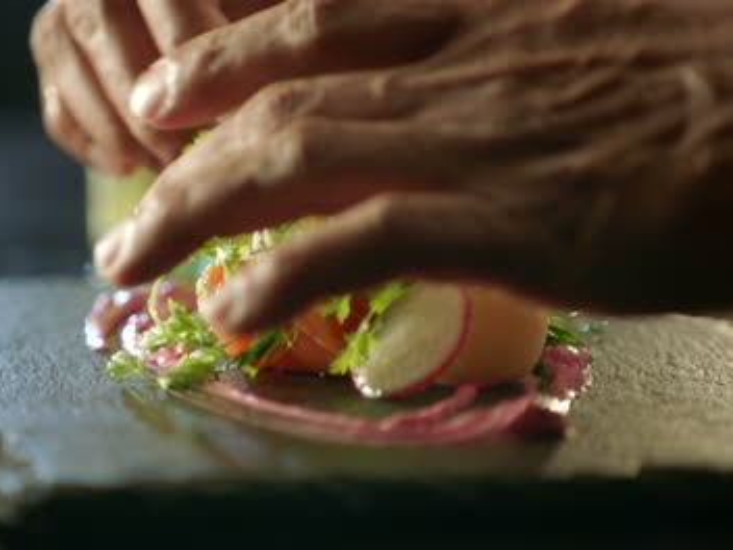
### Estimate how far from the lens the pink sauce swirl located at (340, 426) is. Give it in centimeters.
~49.1 centimeters

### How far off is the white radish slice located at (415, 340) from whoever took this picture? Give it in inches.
~20.6 inches

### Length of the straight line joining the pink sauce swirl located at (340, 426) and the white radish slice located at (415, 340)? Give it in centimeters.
~4.1 centimeters

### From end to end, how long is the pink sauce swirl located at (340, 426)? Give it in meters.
~0.107 meters

